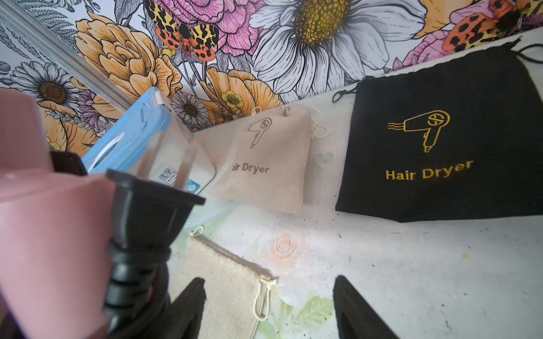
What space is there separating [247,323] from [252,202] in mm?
164

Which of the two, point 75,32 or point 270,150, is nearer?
point 270,150

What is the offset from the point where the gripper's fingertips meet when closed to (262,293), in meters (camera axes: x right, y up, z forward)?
(-0.006, -0.110, 0.186)

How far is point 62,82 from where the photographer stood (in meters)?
0.51

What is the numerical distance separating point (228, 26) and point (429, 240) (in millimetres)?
471

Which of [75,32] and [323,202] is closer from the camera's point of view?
[323,202]

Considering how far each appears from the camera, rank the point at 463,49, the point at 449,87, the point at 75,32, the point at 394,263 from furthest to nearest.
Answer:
the point at 75,32 > the point at 463,49 > the point at 449,87 > the point at 394,263

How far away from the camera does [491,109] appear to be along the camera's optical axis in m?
0.23

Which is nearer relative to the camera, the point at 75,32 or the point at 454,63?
the point at 454,63

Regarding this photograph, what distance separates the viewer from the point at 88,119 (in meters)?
0.56

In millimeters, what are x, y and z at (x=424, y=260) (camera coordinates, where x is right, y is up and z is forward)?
(180, -88, 215)

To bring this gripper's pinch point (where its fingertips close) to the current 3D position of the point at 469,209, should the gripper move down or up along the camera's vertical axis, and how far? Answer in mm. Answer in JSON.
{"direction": "up", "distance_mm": 20}

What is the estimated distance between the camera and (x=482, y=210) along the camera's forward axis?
187 millimetres

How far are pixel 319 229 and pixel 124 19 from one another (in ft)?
1.85

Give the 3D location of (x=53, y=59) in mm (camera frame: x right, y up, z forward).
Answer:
(-555, 288, 495)

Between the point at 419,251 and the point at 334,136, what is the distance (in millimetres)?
211

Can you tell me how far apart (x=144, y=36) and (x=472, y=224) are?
2.152 feet

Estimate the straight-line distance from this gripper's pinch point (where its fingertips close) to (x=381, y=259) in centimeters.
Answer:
20.4

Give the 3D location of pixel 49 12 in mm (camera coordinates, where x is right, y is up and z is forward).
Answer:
(-486, 346, 427)

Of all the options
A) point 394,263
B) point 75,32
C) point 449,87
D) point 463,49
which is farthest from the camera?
point 75,32

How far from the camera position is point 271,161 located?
322 mm

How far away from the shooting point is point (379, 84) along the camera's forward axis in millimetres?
341

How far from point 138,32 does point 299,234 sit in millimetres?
534

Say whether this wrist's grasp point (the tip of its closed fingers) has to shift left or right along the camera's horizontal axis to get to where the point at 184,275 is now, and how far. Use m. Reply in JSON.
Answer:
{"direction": "left", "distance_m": 0.159}

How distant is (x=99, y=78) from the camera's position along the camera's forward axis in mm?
554

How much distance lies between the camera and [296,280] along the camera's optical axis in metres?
0.27

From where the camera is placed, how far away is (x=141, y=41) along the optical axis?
0.45m
